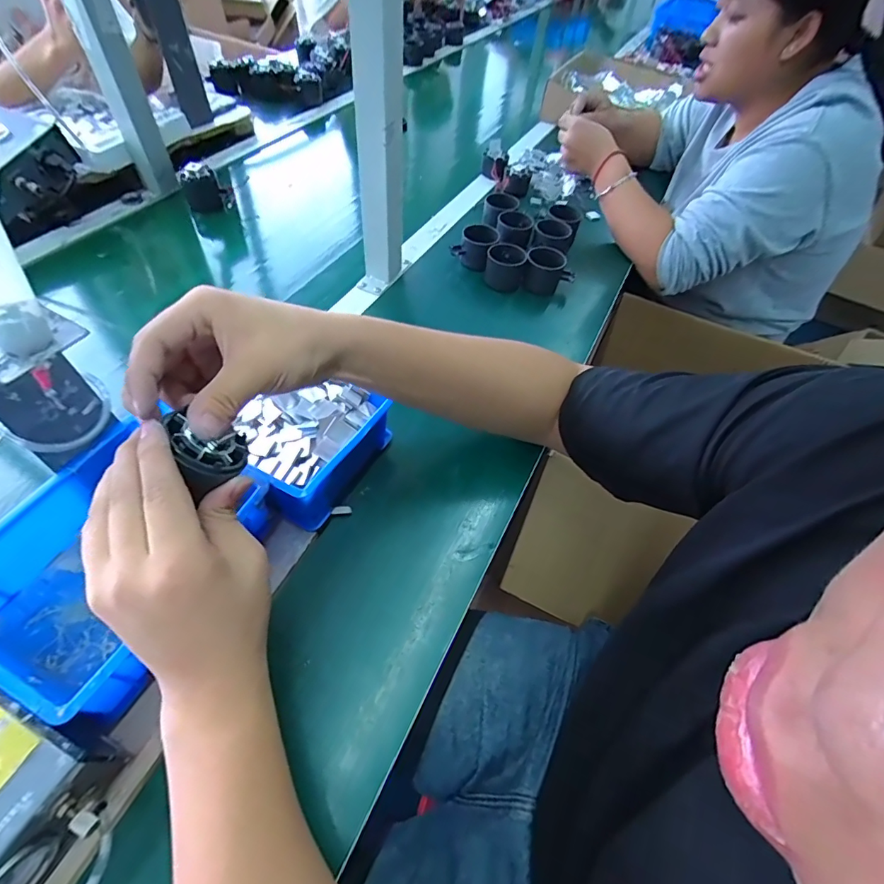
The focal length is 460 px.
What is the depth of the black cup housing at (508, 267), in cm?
68.4
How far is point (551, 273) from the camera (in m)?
0.66
